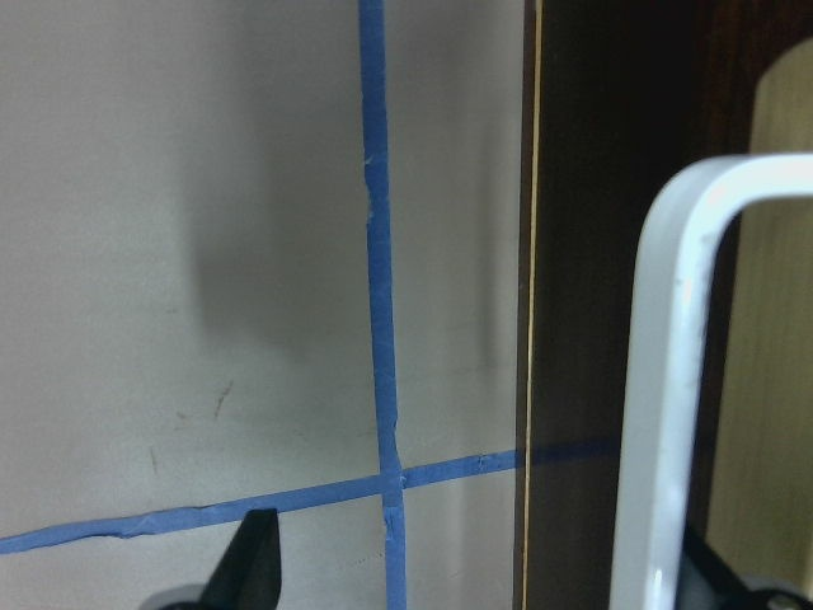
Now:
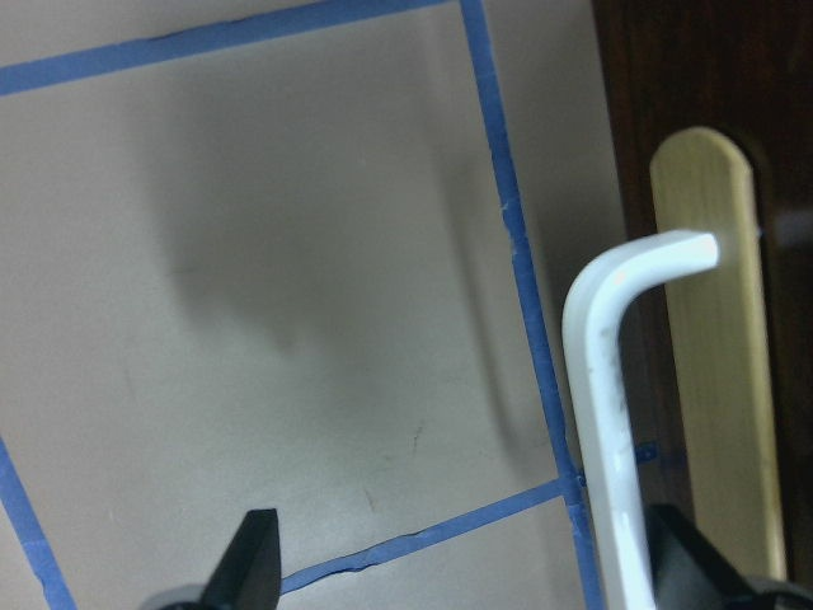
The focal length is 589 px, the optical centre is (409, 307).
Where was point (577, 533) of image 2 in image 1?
[390, 538]
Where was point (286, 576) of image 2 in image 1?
[38, 528]
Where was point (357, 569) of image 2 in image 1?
[125, 536]
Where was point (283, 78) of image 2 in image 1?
out of view
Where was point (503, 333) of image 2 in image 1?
[343, 303]
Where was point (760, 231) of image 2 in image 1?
moved
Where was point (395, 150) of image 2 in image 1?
[249, 65]
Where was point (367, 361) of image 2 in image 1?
[176, 301]
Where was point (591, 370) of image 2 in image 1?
moved
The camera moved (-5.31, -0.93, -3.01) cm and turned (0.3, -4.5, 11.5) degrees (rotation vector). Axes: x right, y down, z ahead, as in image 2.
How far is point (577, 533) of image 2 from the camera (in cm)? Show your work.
Same point in image 1: (390, 538)
Lens distortion: small
With the camera's turn undone = (390, 538) rotated by (-0.3, 4.5, -11.5) degrees = (483, 537)
Parallax in x = 483 - 577 = -94 px
Pixels from centre = 483 - 409 = 74 px
Depth = (focal length * move right - pixels from centre * move ahead) / parallax = (589 * (-5.31) - 74 * (-3.01)) / (-94) = (-3127.59 - (-222.74)) / (-94) = -2904.85 / (-94) = 30.9 cm
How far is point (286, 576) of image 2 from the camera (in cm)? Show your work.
Same point in image 1: (38, 528)
Lens distortion: small
With the camera's turn undone = (38, 528) rotated by (-0.3, 4.5, -11.5) degrees = (147, 585)
Parallax in x = 147 - 286 = -139 px
Pixels from centre = 147 - 409 = -262 px
Depth = (focal length * move right - pixels from centre * move ahead) / parallax = (589 * (-5.31) - (-262) * (-3.01)) / (-139) = (-3127.59 - 788.62) / (-139) = -3916.21 / (-139) = 28.2 cm
